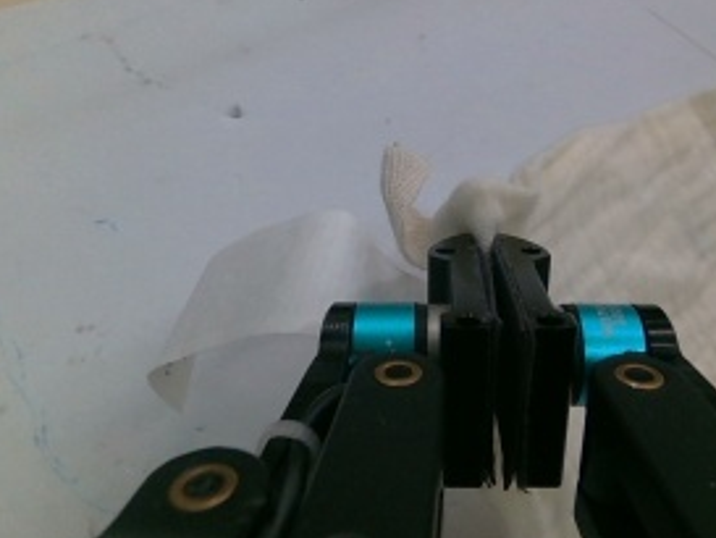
Given point column 533, row 150 and point column 586, row 295, return the one closer to the camera.
A) point column 533, row 150 B) point column 586, row 295
Answer:
B) point column 586, row 295
What's the camera depth reading for point column 300, row 177?
A) 99 millimeters B) 381 millimeters C) 195 millimeters D) 51 millimeters
Answer:
C) 195 millimeters
Tell me if point column 135, row 431 is nearer to the camera than 70 millimeters.
A) No B) Yes
Answer:
A) No
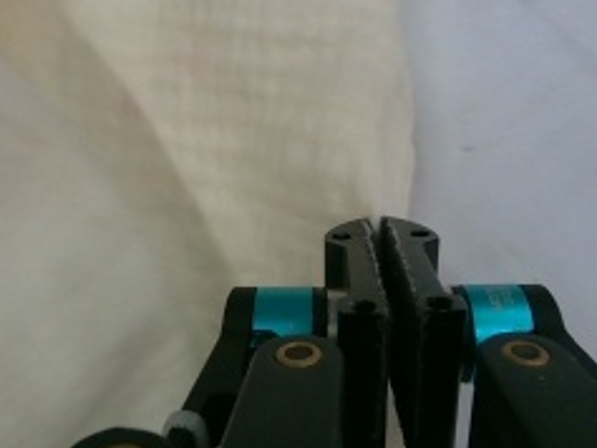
What's the camera depth reading for point column 426, row 147?
A) 86 millimeters B) 135 millimeters
Answer:
B) 135 millimeters
Tell me if point column 285, row 74 is nearer to the camera than 110 millimeters.
A) Yes B) No
Answer:
B) No
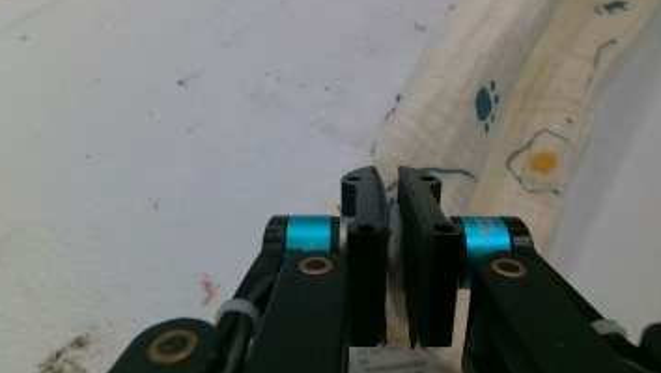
What's the camera depth reading for point column 488, row 103?
A) 269 millimeters B) 81 millimeters C) 491 millimeters D) 147 millimeters
Answer:
D) 147 millimeters
Tell me if point column 183, row 41 is nearer to the camera than 600 millimeters.
A) No B) Yes
Answer:
B) Yes
